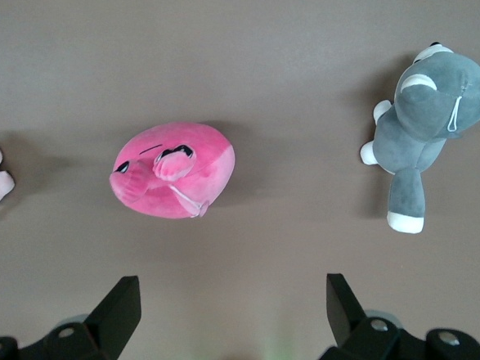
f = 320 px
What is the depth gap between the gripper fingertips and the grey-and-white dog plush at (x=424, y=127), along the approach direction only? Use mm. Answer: 264 mm
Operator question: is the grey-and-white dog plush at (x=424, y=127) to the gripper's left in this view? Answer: nope
